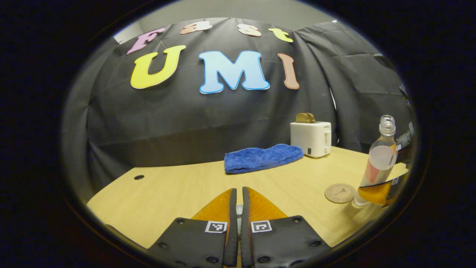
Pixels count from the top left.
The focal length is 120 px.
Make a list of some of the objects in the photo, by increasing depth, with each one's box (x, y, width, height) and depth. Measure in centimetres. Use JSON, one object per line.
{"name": "white toaster", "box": [290, 122, 42, 35], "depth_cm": 42.9}
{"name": "blue towel", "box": [224, 144, 79, 30], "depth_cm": 50.7}
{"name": "blue letter M", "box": [199, 51, 71, 43], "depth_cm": 55.6}

